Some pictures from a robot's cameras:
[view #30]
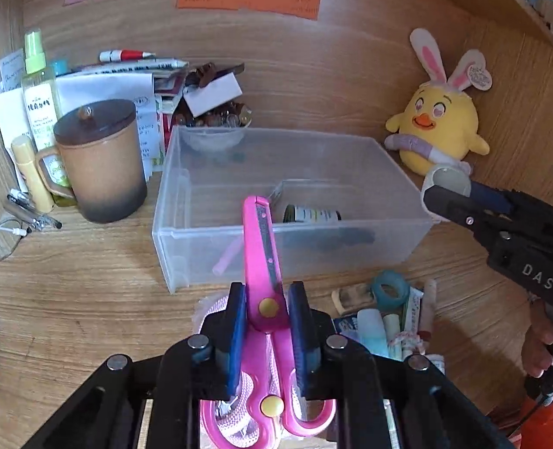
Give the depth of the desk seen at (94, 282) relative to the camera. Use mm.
About 206 mm
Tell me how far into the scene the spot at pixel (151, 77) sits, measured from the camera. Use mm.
About 216 mm
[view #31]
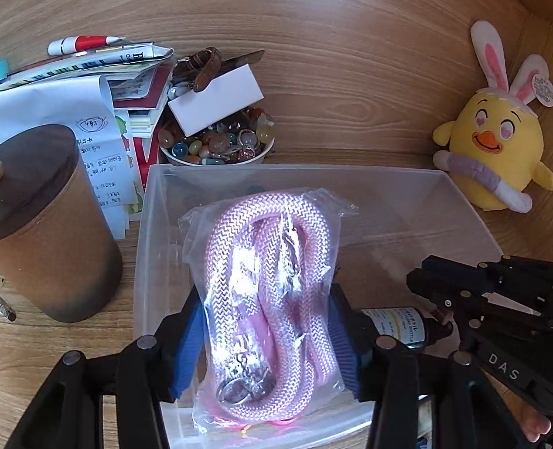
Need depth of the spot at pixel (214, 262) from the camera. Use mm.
About 102 mm
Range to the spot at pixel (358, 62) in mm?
About 262 mm
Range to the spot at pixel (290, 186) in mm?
About 192 mm
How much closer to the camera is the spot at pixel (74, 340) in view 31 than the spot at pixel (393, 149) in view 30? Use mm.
303 mm
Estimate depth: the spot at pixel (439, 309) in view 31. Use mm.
About 149 mm
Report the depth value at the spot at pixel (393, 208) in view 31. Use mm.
About 246 mm
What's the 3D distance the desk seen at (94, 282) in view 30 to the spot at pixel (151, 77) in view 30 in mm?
About 207 mm
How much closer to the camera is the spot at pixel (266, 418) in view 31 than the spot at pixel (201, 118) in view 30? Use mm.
236 mm
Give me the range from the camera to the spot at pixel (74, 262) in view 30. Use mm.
About 214 mm
